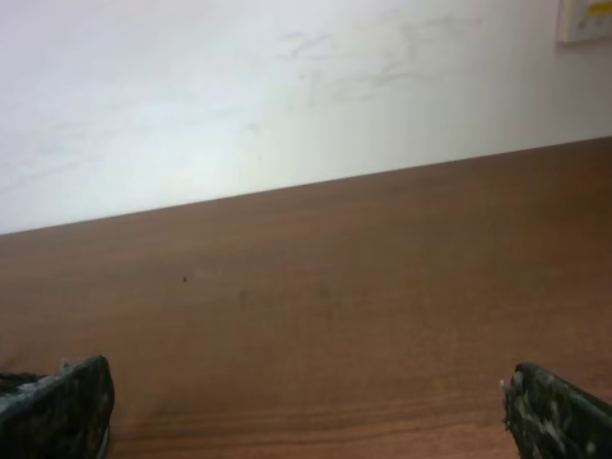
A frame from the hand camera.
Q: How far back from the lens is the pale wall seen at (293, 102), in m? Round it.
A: about 0.57 m
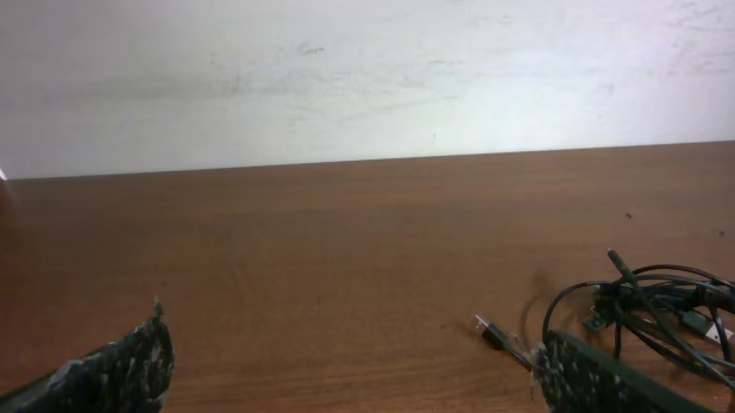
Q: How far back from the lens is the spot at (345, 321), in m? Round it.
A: about 0.33 m
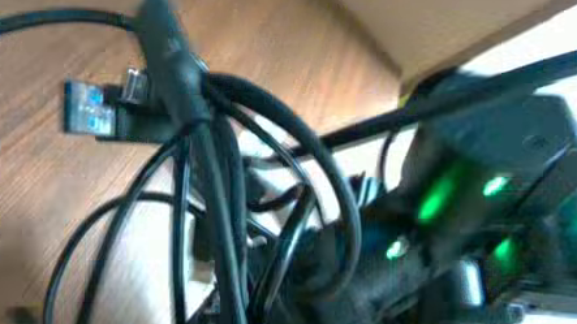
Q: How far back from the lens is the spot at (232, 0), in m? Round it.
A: about 0.56 m
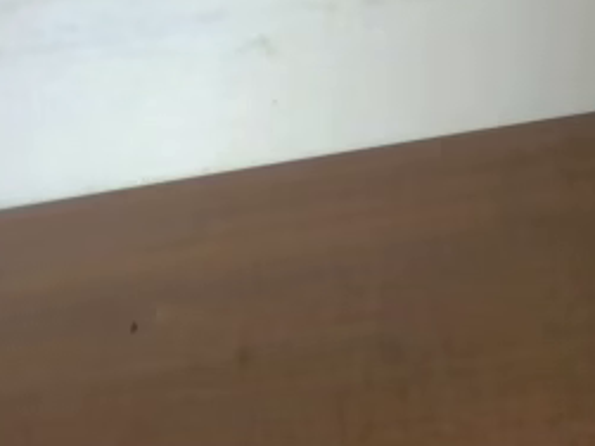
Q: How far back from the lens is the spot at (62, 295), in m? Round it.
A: about 0.53 m
